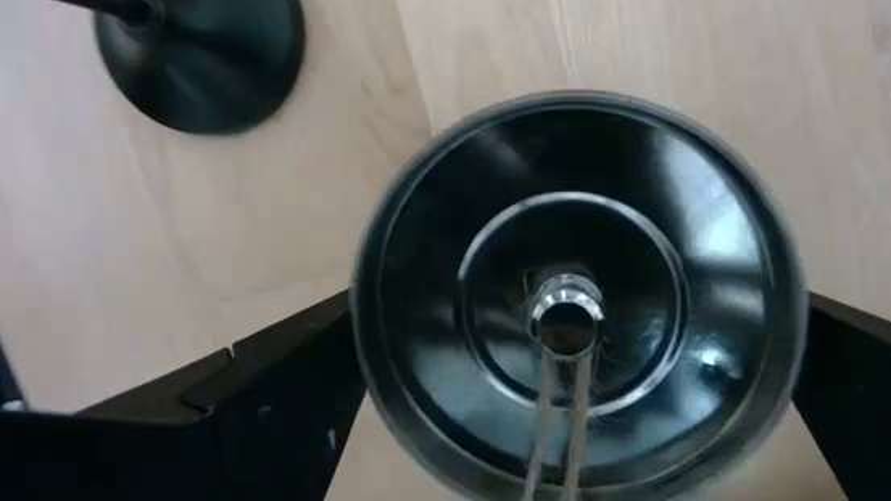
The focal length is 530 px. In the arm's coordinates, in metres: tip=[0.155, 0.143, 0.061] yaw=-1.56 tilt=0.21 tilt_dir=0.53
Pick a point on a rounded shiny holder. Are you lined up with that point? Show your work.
Rounded shiny holder: at (577, 194)
Where the gripper would land: (571, 303)
Gap right in the image: about 0.000 m
Gap up in the image: about 0.025 m
Image right, in the arm's axes = (cos(yaw), sin(yaw)) = (cos(-1.56), sin(-1.56)) = (0.011, -1.000)
Image up, in the arm's axes = (-sin(yaw), cos(yaw)) = (1.000, 0.011)
Move = gap right * image right + gap up * image up = 0.000 * (0.011, -1.000) + 0.025 * (1.000, 0.011) = (0.025, 0.000) m
Target = tip + move = (0.155, 0.143) + (0.025, 0.000) = (0.180, 0.143) m
Distance to move = sqrt(0.025^2 + 0.000^2) = 0.025 m
Lined up (within 0.02 m)? 0.025 >= 0.02, so no
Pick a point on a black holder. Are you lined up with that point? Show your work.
Black holder: at (195, 2)
Where the gripper would land: (571, 303)
Gap right in the image: about -0.120 m
Gap up in the image: about 0.074 m
Image right, in the arm's axes = (cos(yaw), sin(yaw)) = (cos(-1.56), sin(-1.56)) = (0.011, -1.000)
Image up, in the arm's axes = (-sin(yaw), cos(yaw)) = (1.000, 0.011)
Move = gap right * image right + gap up * image up = -0.120 * (0.011, -1.000) + 0.074 * (1.000, 0.011) = (0.073, 0.121) m
Target = tip + move = (0.155, 0.143) + (0.073, 0.121) = (0.228, 0.264) m
Distance to move = sqrt(0.073^2 + 0.121^2) = 0.141 m
Lined up (within 0.02 m)? 0.141 >= 0.02, so no
